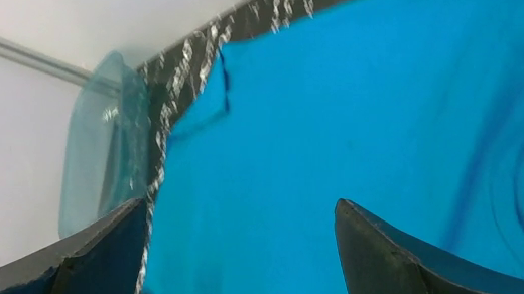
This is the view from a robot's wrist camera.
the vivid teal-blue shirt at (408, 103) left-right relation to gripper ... right
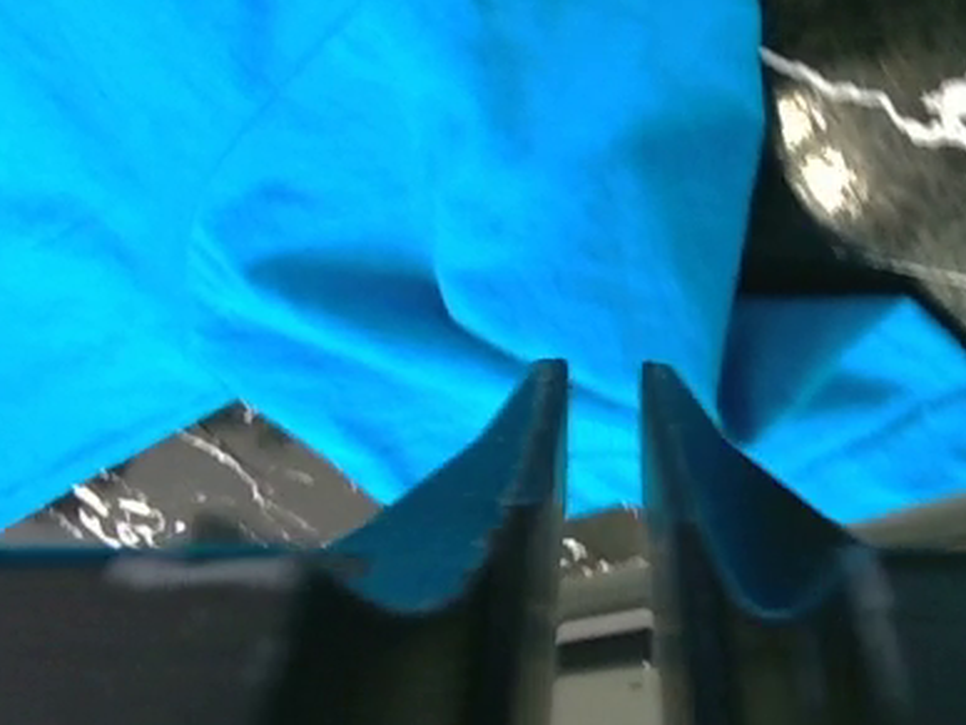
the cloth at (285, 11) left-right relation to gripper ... left
